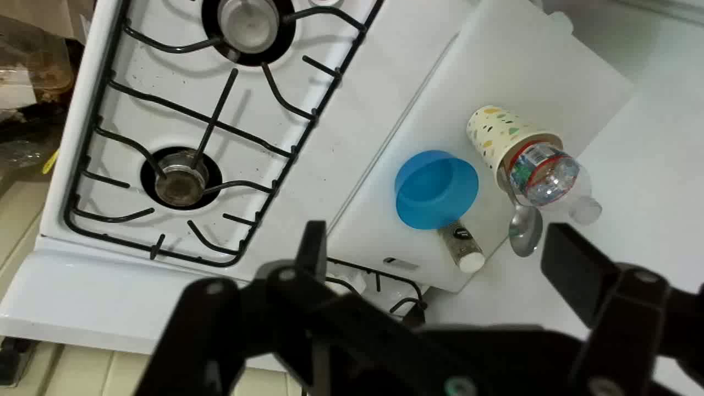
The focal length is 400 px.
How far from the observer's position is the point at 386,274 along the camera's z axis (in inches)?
26.43

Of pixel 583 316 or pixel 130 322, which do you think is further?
pixel 130 322

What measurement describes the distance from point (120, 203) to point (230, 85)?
222 millimetres

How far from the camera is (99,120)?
0.475 m

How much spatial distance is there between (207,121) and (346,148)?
182 mm

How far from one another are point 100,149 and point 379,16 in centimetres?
37.2

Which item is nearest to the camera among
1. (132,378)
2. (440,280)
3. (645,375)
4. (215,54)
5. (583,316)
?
(645,375)

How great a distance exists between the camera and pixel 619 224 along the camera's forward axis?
1.728ft

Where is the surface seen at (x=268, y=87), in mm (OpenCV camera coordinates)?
(-107, -138, 500)

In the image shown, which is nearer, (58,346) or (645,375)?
(645,375)

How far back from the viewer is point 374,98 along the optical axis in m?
0.520

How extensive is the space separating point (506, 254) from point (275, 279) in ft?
1.961

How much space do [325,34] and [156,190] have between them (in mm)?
292

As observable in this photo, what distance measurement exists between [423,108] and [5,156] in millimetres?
867

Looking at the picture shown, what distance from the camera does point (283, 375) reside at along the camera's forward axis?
624mm

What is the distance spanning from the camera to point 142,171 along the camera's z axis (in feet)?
1.710

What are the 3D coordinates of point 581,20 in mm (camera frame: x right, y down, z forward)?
(297, -235, 531)

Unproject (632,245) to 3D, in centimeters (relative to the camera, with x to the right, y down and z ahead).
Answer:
(34.9, 5.8, 50.8)

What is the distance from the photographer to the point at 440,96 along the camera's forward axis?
20.36 inches

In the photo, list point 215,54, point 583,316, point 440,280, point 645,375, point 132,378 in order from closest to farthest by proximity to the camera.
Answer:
point 645,375 < point 583,316 < point 215,54 < point 132,378 < point 440,280

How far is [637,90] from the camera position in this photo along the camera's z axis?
54.8cm

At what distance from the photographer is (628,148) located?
1.775 feet

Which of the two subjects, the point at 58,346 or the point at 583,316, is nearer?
the point at 583,316
